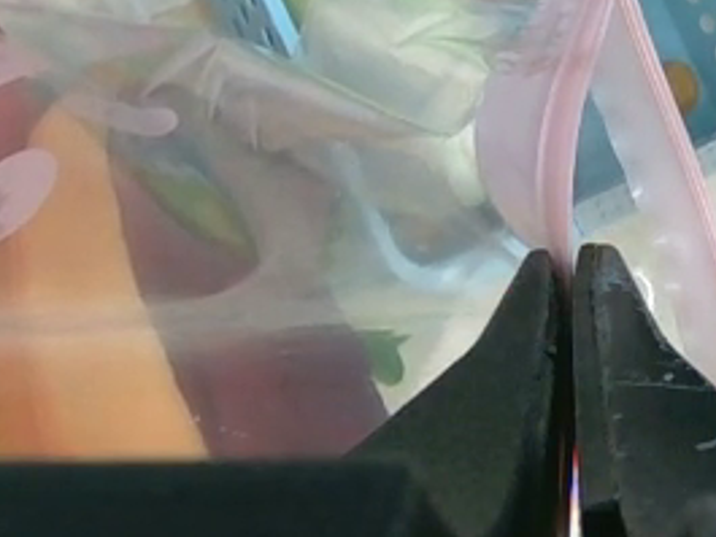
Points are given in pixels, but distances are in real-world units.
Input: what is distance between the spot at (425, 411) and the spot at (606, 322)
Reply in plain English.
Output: They're about 1.1 inches apart.
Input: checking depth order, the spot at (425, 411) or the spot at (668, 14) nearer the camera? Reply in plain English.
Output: It looks like the spot at (425, 411) is nearer.
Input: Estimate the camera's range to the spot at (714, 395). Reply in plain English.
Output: About 3.7 inches.
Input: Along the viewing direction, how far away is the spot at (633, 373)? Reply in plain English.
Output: Roughly 3.9 inches from the viewpoint.
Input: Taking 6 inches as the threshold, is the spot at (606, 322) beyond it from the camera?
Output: No
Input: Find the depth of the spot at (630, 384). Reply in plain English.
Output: 3.8 inches.
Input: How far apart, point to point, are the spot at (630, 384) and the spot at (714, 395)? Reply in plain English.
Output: Somewhere around 0.3 inches.
